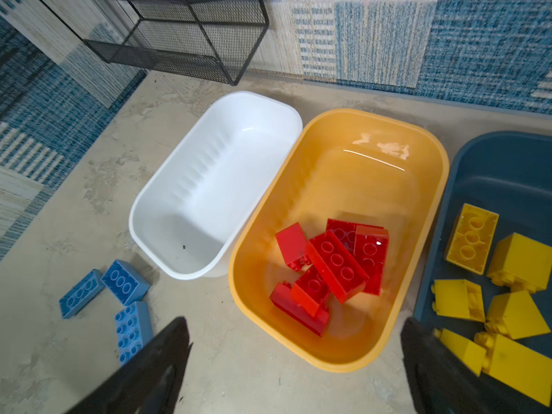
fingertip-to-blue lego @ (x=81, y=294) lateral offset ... Left by 315 millimeters.
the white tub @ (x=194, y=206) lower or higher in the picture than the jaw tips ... Higher.
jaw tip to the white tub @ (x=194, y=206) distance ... 319 millimeters.
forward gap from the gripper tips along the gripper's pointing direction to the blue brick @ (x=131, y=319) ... 142 millimeters.
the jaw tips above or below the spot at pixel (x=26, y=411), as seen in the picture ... Above.
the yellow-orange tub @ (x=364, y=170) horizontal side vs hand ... Right.
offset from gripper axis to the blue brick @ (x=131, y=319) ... Left by 203 millimeters / down by 167 millimeters.
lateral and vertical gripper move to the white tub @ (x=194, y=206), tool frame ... Left by 155 millimeters / down by 80 millimeters.
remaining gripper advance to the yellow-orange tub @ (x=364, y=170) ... 237 millimeters.
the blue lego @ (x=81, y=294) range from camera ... 347 millimeters.
